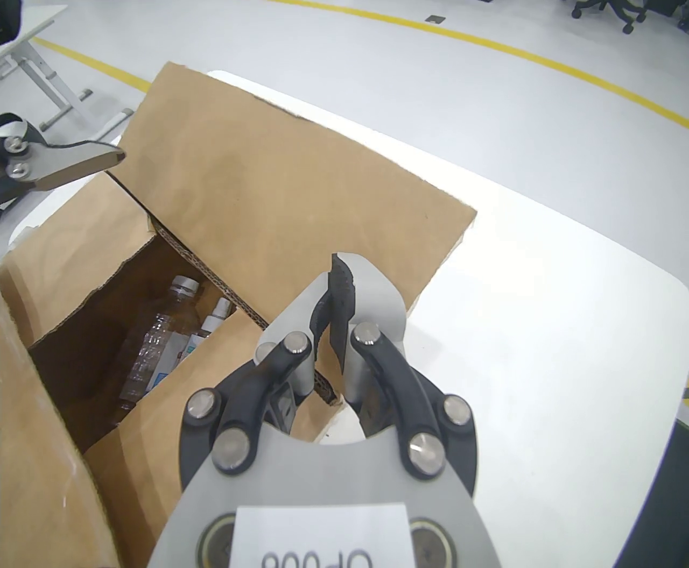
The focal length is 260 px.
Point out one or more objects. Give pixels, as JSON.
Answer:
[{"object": "clear plastic bottle", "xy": [156, 339]}]

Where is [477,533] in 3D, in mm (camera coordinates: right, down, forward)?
(28, 50, 45)

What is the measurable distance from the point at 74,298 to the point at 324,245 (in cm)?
18.7

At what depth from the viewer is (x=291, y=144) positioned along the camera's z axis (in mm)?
168

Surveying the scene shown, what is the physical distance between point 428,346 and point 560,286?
0.586 feet

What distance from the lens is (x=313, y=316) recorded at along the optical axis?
102 mm

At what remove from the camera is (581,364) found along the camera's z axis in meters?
0.257

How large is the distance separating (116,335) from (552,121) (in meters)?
1.806

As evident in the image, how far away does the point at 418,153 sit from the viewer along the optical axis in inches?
15.89

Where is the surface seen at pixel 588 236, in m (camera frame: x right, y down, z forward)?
(0.335, -0.051, 0.311)

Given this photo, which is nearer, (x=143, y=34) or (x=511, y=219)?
(x=511, y=219)

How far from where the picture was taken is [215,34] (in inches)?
76.42

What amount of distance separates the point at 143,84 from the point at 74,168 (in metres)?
2.436

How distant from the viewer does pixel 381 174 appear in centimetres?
14.0

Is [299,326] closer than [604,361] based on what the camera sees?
Yes

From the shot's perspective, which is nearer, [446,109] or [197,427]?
[197,427]

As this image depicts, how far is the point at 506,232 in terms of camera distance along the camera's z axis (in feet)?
1.084

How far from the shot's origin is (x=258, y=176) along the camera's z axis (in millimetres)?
174
